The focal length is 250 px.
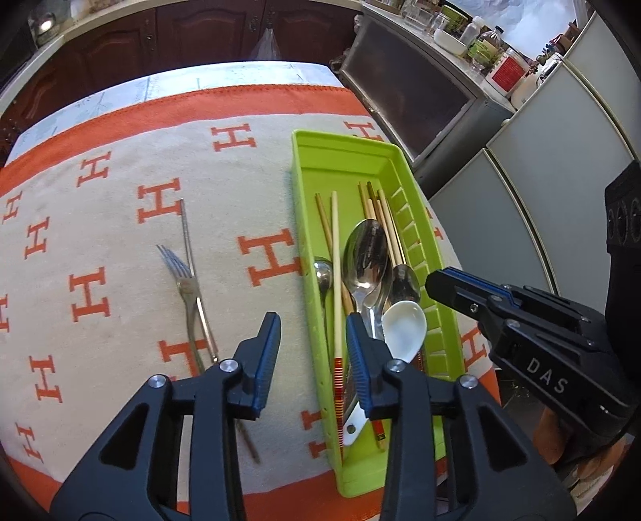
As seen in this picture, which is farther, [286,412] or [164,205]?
[164,205]

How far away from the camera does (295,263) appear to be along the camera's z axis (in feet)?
0.681

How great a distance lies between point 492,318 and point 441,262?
107 millimetres

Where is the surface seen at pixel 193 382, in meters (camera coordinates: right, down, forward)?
(-0.043, 0.046, 0.071)

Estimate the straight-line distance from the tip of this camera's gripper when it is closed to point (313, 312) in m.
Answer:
0.032

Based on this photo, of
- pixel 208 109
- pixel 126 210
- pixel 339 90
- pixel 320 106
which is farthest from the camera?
pixel 339 90

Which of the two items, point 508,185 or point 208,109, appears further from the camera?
point 508,185

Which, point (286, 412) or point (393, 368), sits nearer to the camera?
point (393, 368)

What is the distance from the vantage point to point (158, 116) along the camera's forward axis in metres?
0.234

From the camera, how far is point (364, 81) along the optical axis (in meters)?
0.742

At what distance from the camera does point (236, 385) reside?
0.237 ft

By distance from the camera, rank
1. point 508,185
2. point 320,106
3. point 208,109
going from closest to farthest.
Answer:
point 208,109 → point 320,106 → point 508,185

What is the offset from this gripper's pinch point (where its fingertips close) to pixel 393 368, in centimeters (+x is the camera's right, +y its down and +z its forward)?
(2.8, 0.6, -5.4)

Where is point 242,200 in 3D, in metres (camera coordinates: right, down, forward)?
(-0.066, -0.047, 0.218)

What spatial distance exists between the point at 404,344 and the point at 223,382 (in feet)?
0.500

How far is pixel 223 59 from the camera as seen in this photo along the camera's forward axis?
2.124ft

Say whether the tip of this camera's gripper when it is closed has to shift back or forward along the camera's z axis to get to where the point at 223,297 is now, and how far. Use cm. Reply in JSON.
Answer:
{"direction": "forward", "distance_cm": 5.0}

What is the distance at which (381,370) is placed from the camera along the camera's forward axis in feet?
0.256

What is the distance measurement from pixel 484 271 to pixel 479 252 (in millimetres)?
51

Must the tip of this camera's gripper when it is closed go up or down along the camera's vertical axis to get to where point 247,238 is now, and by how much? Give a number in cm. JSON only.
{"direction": "up", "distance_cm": 4.6}

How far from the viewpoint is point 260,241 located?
0.207 m

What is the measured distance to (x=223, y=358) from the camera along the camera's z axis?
163 millimetres

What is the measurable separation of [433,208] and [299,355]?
64.3cm

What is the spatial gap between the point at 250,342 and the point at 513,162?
60.8cm

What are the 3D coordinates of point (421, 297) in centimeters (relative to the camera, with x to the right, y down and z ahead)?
(9.9, 4.3, 21.0)

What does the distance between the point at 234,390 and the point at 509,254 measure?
622 mm

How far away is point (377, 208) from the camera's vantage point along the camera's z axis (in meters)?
0.245
